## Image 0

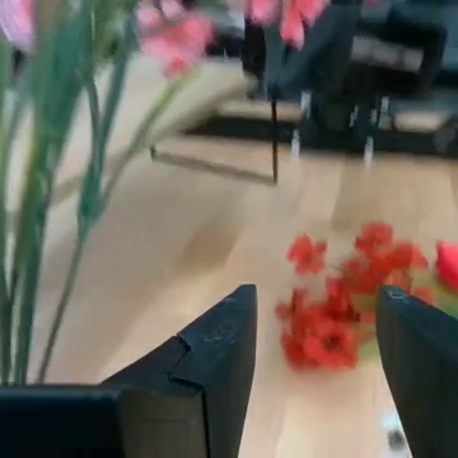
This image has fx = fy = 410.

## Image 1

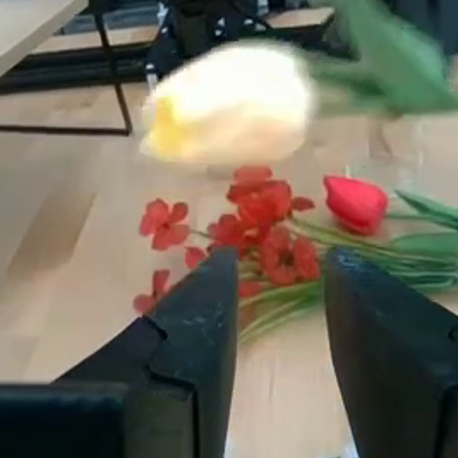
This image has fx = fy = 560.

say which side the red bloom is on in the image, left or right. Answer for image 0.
Right.
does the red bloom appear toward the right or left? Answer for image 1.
Right.
